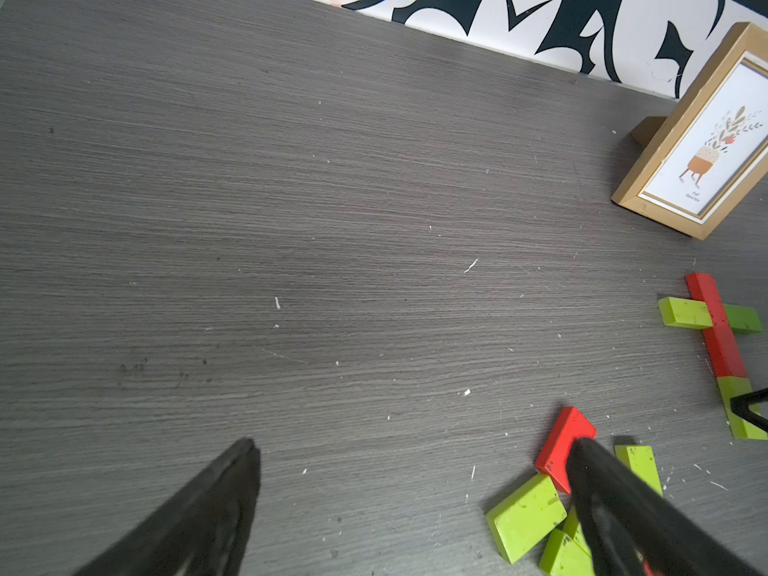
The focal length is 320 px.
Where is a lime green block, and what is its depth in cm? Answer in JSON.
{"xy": [529, 512], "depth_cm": 24.7}
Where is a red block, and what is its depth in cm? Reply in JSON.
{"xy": [570, 426], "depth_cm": 28.3}
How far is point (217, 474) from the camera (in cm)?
7.9
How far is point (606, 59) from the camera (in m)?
0.557
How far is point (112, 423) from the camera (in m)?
0.208
